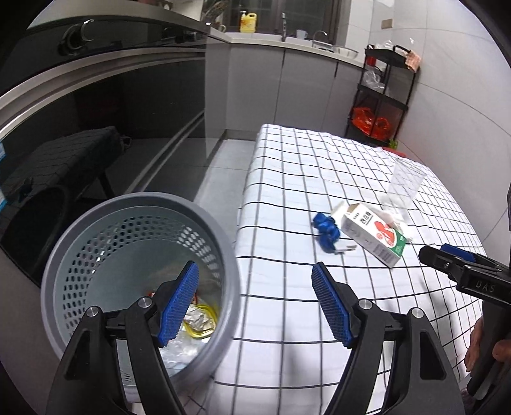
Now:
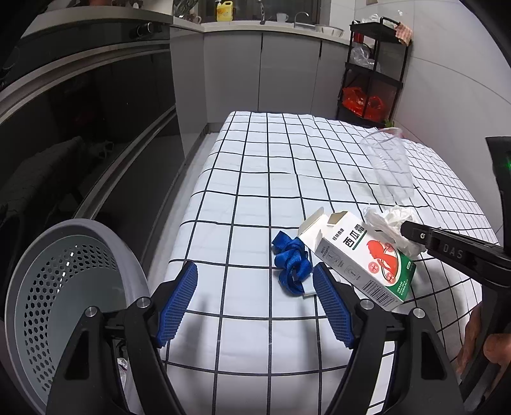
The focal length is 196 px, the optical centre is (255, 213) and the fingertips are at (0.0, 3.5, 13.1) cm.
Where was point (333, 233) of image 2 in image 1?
[353, 215]
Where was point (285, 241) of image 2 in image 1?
[323, 217]
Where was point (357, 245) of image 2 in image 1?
[368, 222]
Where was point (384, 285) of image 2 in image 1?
[387, 247]
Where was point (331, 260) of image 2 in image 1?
[352, 233]
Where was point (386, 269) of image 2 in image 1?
[387, 238]
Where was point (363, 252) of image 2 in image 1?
[372, 227]
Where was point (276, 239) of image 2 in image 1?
[316, 217]
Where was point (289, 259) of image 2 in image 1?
[328, 226]
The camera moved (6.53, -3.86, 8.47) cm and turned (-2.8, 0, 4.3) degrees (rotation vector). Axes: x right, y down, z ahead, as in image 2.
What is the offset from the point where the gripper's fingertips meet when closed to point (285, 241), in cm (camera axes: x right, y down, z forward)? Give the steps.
In image 1: (323, 217)
Lens distortion: small
Corrected for the turn = (323, 217) rotated by (2.8, 0, -4.3) degrees = (323, 202)
Disparity in y = 202 - 241 = -39 px
Pixels from centre = 202 - 213 = -11 px
Depth = (focal length · move down - pixels from centre · move ahead) / disparity = (196 · (-3.86) - (-11) · 8.47) / (-39) = (-756.56 - (-93.17)) / (-39) = -663.39 / (-39) = 17.0 cm
Right of the camera = (x - centre x) · depth / focal length = (285 - 255) · 17.0 / 196 = 2.6 cm
Down from the camera = (y - centre y) · depth / focal length = (241 - 213) · 17.0 / 196 = 2.4 cm
Offset = (right, down, depth) - fingertips = (2.6, 2.4, 17.0) - (0.0, 3.5, 13.1) = (2.6, -1.1, 3.9) cm
Between the fingers? no
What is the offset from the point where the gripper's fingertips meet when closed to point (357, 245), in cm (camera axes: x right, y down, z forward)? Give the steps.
In image 1: (368, 222)
Lens distortion: too large to triangulate
Depth by eye ≈ 15.9 cm
Right of the camera ≈ 9.2 cm
Down from the camera ≈ 2.8 cm
Offset = (right, down, depth) - fingertips = (9.2, 2.8, 15.9) - (0.0, 3.5, 13.1) = (9.2, -0.7, 2.8) cm
Between the fingers? no
